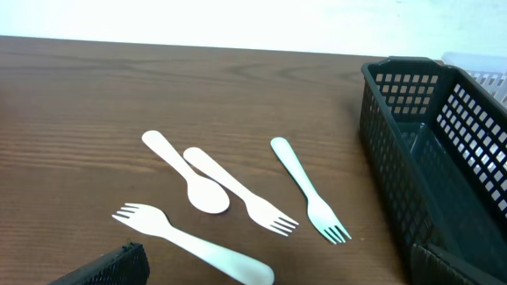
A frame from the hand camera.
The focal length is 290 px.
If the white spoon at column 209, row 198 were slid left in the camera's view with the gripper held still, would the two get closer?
no
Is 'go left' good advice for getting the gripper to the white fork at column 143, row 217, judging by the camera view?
yes
